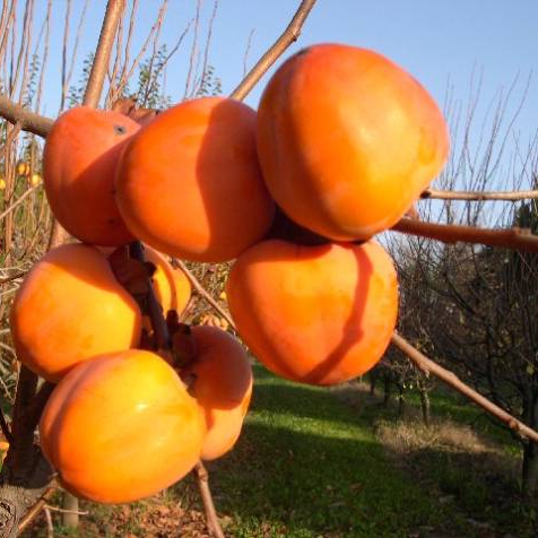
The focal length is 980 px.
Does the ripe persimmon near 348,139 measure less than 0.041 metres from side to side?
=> No.
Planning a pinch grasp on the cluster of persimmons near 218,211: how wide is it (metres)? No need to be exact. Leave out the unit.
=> 0.15
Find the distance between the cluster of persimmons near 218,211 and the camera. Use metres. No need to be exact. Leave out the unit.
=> 0.38
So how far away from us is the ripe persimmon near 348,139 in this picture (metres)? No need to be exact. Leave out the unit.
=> 0.35
